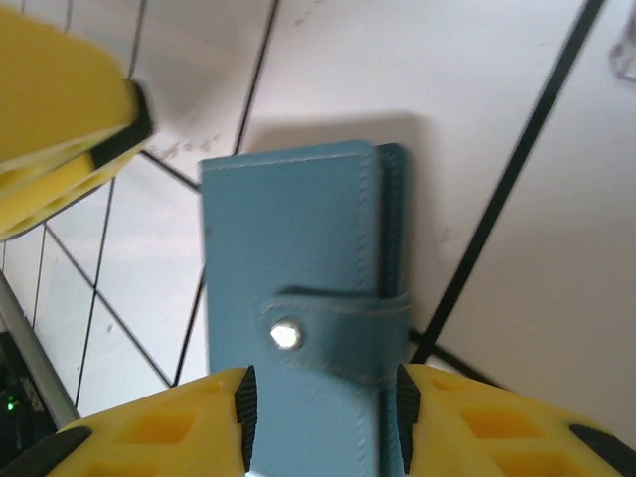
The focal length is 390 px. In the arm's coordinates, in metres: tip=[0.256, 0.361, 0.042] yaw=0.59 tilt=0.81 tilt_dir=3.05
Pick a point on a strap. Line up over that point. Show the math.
Strap: pixel (339, 334)
Spot straight below the gripper: (360, 372)
Gap right in the image ≈ -0.006 m
Gap up in the image ≈ 0.010 m
Image right, in the arm's axes = (cos(yaw), sin(yaw)) = (cos(0.59), sin(0.59)) = (0.831, 0.556)
Image up, in the arm's axes = (-sin(yaw), cos(yaw)) = (-0.556, 0.831)
Move = gap right × image right + gap up × image up = -0.006 × (0.831, 0.556) + 0.010 × (-0.556, 0.831) = (-0.011, 0.005) m
Goal = tip + move = (0.256, 0.361) + (-0.011, 0.005) = (0.245, 0.366) m
Length of the move = √((-0.011)² + 0.005²) = 0.012 m
Lined up to begin with (within 0.02 m)? 0.012 < 0.02, so yes
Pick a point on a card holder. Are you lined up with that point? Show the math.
Card holder: pixel (288, 238)
Spot straight below the gripper: (360, 372)
Gap right in the image ≈ -0.022 m
Gap up in the image ≈ 0.036 m
Image right, in the arm's axes = (cos(yaw), sin(yaw)) = (cos(0.59), sin(0.59)) = (0.831, 0.556)
Image up, in the arm's axes = (-sin(yaw), cos(yaw)) = (-0.556, 0.831)
Move = gap right × image right + gap up × image up = -0.022 × (0.831, 0.556) + 0.036 × (-0.556, 0.831) = (-0.038, 0.018) m
Goal = tip + move = (0.256, 0.361) + (-0.038, 0.018) = (0.218, 0.379) m
Length of the move = √((-0.038)² + 0.018²) = 0.042 m
Lined up (within 0.02 m)? 0.042 ≥ 0.02, so no
